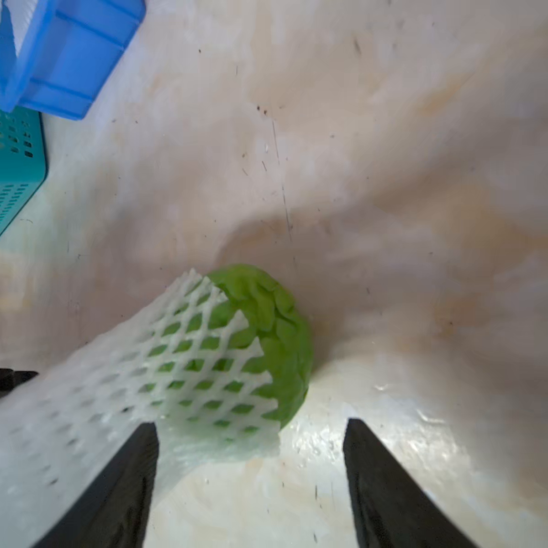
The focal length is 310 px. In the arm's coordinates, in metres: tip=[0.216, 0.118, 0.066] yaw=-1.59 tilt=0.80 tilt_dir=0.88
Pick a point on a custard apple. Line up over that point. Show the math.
Custard apple: at (271, 333)
Where the gripper would land: (311, 399)
Gap right in the picture ≈ -0.010 m
Gap up in the picture ≈ 0.027 m
Picture right, in the arm's axes = (cos(yaw), sin(yaw)) = (cos(-1.59), sin(-1.59)) = (-0.019, -1.000)
Picture up, in the arm's axes = (-sin(yaw), cos(yaw)) = (1.000, -0.019)
Move = gap right * picture right + gap up * picture up = -0.010 * (-0.019, -1.000) + 0.027 * (1.000, -0.019) = (0.027, 0.009) m
Target = tip + move = (0.216, 0.118) + (0.027, 0.009) = (0.243, 0.127) m
Distance to move = sqrt(0.027^2 + 0.009^2) = 0.028 m
Lined up to begin with (within 0.02 m)? 0.028 >= 0.02, so no
